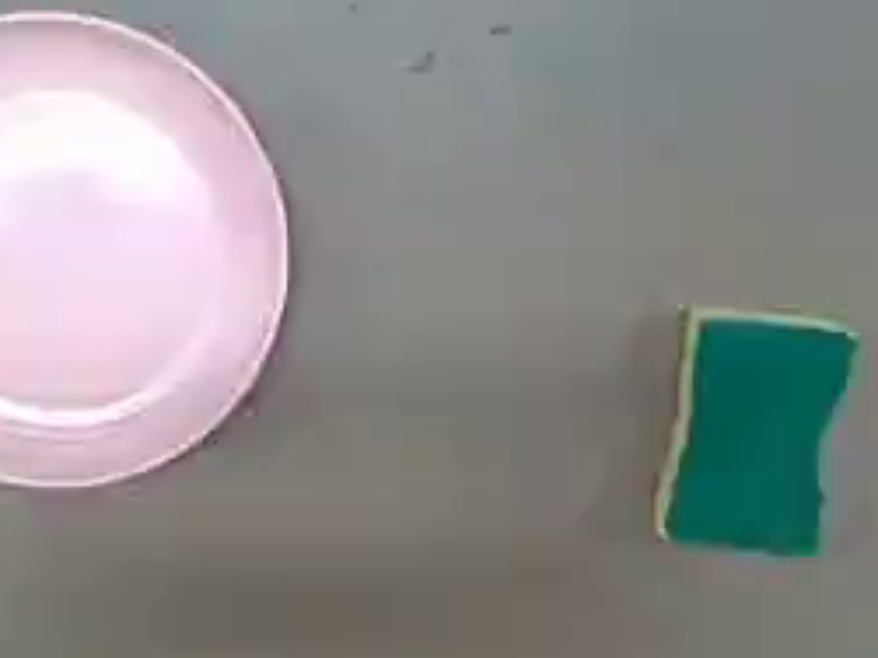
**Question:** If a report wrongly lists one of the pink plate located at x=50, y=222 or the sponge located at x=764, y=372 as the smaller, which one does it list?
**Answer:** The pink plate.

**Question:** If told to leave out the narrower object, which of the pink plate located at x=50, y=222 or the sponge would you keep?
**Answer:** The pink plate.

**Question:** If a grasp were aimed at the exact centre of this view, on which side of the pink plate located at x=50, y=222 would the gripper close, left or right?
**Answer:** Right.

